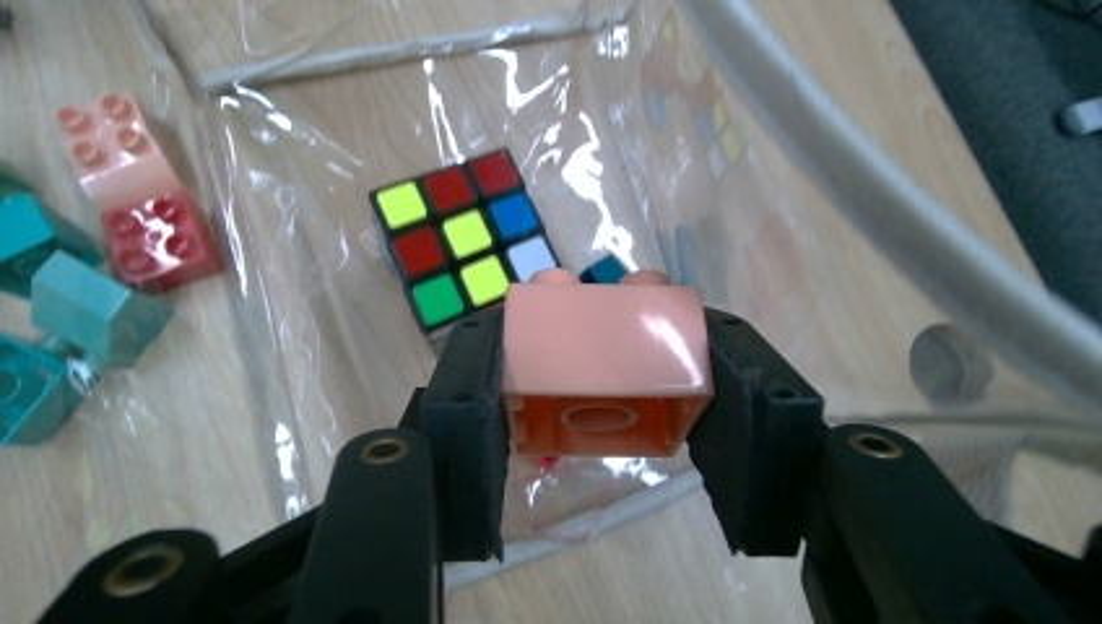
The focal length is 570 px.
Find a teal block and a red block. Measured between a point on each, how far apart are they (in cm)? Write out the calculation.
Teal block: at (107, 318), depth ≈ 20.2 cm
Red block: at (167, 253), depth ≈ 22.1 cm
Difference across the image ≈ 2.7 cm
Depth difference = 22.1 - 20.2 = 1.9 cm
Total distance = √(difference across the image² + depth difference²) = √(2.7² + 1.9²) = 3.3 cm
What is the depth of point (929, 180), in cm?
32.6
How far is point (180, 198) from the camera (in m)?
0.226
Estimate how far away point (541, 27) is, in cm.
29.7
